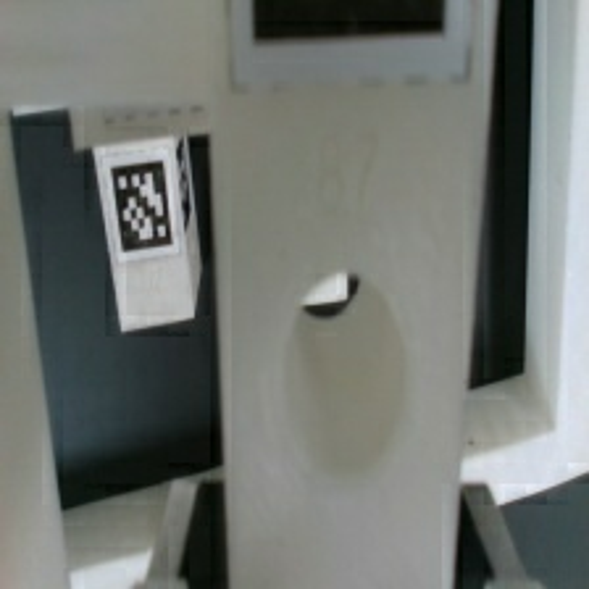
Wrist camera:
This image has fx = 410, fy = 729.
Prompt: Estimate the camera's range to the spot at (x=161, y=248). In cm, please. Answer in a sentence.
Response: The range from the camera to the spot at (x=161, y=248) is 17.1 cm.

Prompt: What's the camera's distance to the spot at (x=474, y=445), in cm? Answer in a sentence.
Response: The distance from the camera to the spot at (x=474, y=445) is 20.3 cm.

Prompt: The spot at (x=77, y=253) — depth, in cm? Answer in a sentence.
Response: Measured from the camera, the spot at (x=77, y=253) is 20.2 cm away.

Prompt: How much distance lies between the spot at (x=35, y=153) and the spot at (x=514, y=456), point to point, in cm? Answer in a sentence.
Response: From the spot at (x=35, y=153) to the spot at (x=514, y=456) it is 23.8 cm.

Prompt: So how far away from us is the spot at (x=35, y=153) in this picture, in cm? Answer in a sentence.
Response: The picture puts the spot at (x=35, y=153) at a depth of 19.0 cm.

